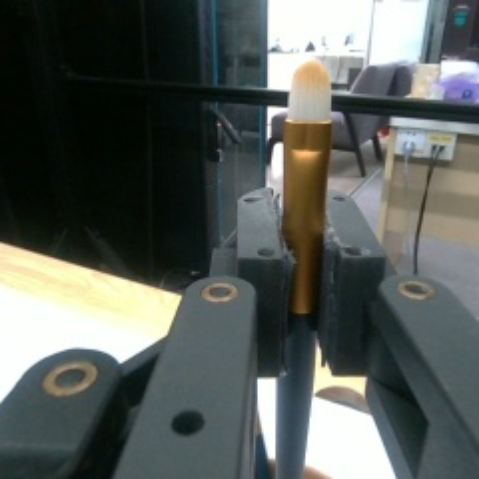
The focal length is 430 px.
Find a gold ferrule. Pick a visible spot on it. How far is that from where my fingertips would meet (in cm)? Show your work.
Where the fingertips would meet: pixel (295, 272), depth ≈ 11.2 cm
Gold ferrule: pixel (306, 140), depth ≈ 9.5 cm
Ahead = object depth − fingertip depth = 9.5 − 11.2 = -1.7 cm
Right of the fingertips ≈ 0.1 cm
Down from the fingertips ≈ -3.0 cm
Total distance = √(ahead² + right² + down²) = √((-1.7)² + 0.1² + (-3.0)²) = 3.4 cm
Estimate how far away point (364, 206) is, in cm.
268.0
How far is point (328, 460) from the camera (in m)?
0.278
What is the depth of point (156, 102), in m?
1.304
